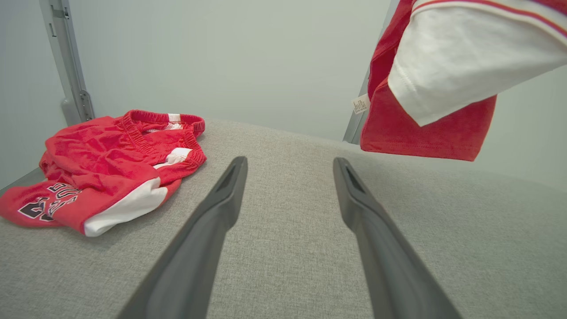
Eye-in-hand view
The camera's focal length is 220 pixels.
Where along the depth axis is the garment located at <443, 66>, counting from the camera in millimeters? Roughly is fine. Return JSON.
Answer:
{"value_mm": 180}
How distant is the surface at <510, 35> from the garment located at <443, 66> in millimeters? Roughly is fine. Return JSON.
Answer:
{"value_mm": 47}
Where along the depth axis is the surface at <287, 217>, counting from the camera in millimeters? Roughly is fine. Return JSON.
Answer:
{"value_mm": 255}
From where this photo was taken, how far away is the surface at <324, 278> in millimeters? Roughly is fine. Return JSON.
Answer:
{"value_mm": 203}
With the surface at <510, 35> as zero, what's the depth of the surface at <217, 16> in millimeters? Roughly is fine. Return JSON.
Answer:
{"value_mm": 478}
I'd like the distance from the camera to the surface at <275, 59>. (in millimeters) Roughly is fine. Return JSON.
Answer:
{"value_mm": 682}
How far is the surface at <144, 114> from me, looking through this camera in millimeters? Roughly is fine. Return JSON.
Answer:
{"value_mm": 337}
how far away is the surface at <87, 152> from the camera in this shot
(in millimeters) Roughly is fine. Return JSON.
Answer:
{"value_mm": 266}
